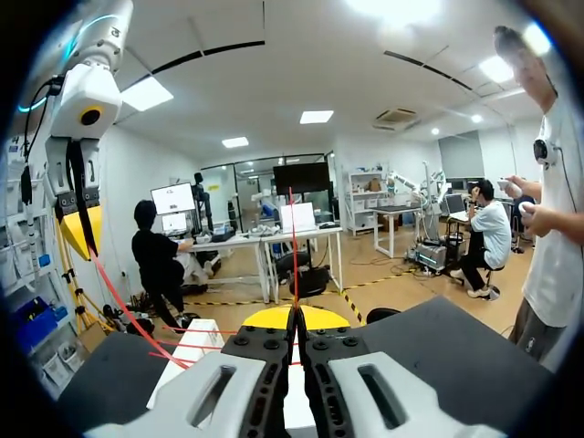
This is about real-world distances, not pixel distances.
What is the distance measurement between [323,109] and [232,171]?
3215 millimetres

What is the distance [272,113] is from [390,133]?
309.6 cm

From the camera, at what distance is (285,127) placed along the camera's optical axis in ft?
12.446

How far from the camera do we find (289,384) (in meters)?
0.210

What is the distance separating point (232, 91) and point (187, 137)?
1.911m

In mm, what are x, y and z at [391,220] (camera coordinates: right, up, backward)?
(1431, 41, -2675)

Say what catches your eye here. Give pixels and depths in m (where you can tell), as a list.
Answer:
- tape (292, 237)
- block (196, 350): 0.275 m

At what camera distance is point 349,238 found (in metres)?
4.226

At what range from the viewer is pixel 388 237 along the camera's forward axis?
3636 mm

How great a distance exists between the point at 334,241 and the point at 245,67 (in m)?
3.559

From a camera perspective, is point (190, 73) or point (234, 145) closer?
point (190, 73)

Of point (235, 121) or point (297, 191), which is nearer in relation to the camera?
point (297, 191)

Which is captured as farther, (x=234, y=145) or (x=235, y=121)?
(x=234, y=145)

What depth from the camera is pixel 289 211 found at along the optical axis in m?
2.128

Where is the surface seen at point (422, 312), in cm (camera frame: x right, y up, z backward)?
(37.7, -26.9, -44.2)

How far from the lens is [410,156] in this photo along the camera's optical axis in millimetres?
4473

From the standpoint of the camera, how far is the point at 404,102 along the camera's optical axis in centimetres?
248.5

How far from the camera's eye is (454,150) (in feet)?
12.215
